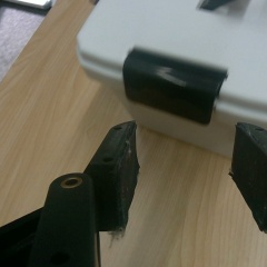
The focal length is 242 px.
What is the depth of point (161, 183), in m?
0.280
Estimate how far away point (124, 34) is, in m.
0.191
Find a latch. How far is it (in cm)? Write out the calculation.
Pixel: (176, 83)
Edges: (161, 110), (178, 60)
Span in pixels = sqrt((178 - 161)^2 + (110 - 60)^2) = 53 px
True span: about 3.8 cm
Depth = focal length * true span / span in pixels = 242 * 3.8 / 53 = 17.4 cm
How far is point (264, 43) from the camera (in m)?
0.166
